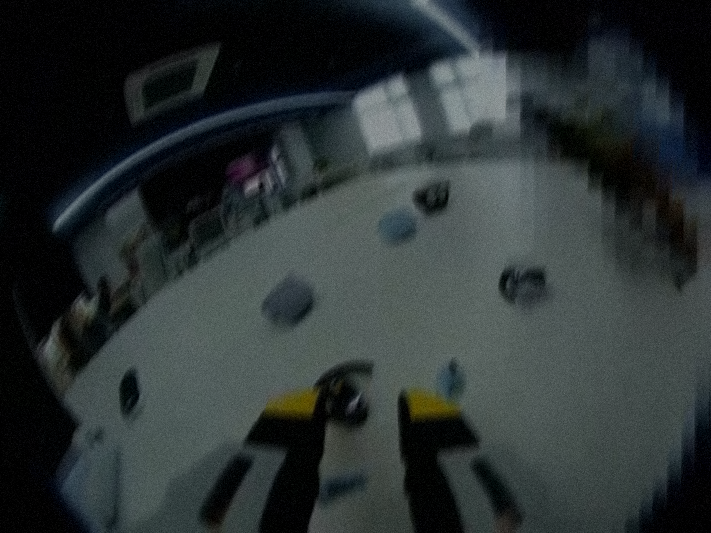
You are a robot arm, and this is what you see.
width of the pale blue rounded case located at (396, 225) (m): 0.055
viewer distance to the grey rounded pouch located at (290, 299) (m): 0.230
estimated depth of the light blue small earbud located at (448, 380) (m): 0.115
